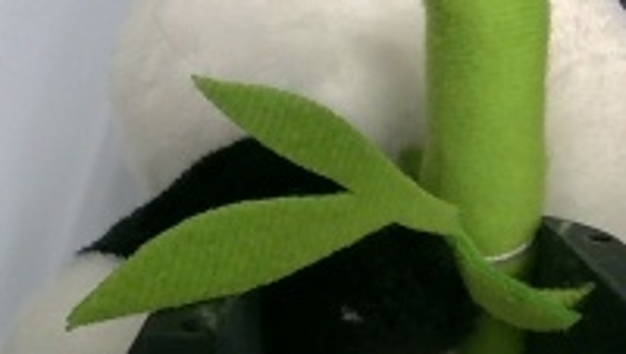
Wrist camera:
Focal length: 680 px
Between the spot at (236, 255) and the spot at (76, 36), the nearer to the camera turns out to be the spot at (236, 255).
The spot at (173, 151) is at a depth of 10.9 centimetres.
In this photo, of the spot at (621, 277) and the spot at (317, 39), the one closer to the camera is the spot at (621, 277).
